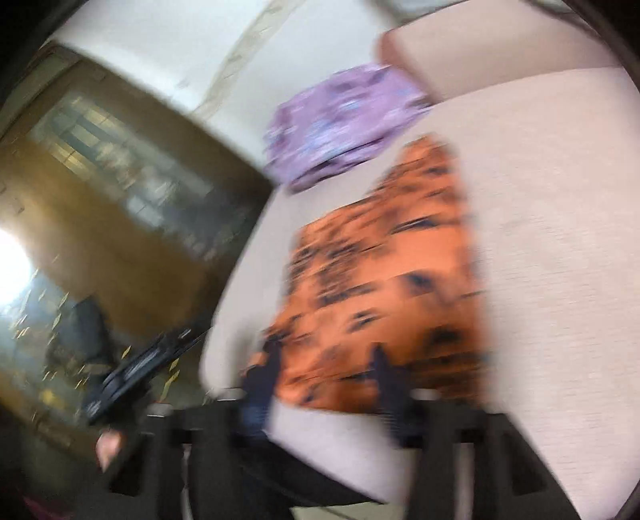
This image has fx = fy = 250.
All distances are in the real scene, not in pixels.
Determine the distance from point 383,141 to point 216,167.
Answer: ~84.2 centimetres
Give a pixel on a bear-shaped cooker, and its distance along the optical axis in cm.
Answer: Not in this picture
